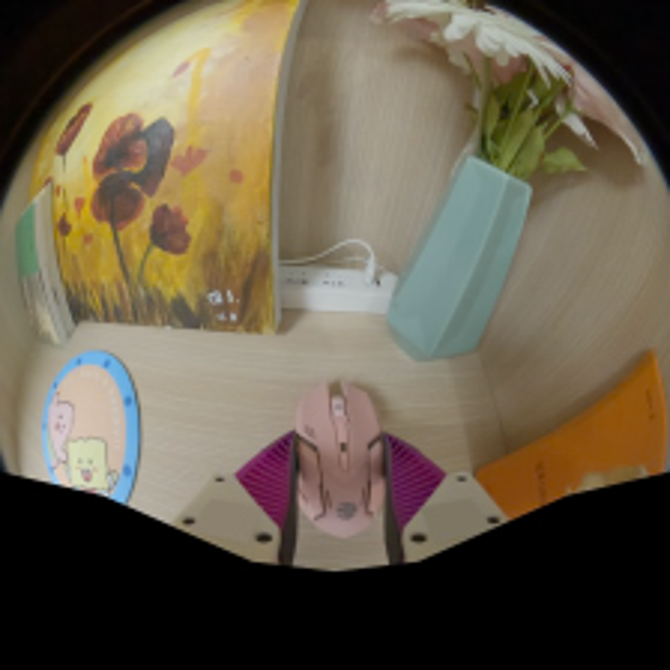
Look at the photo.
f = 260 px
If I'm looking through this camera, how far away is pixel (x=201, y=336)? 25.6 cm.
the camera and pixel (x=264, y=438) more than 15 cm apart? (yes/no) Yes.
i need the depth for pixel (x=489, y=390) 25.1 cm.
Quick check: how far is pixel (x=213, y=408) from pixel (x=420, y=273)? 21.0 cm.
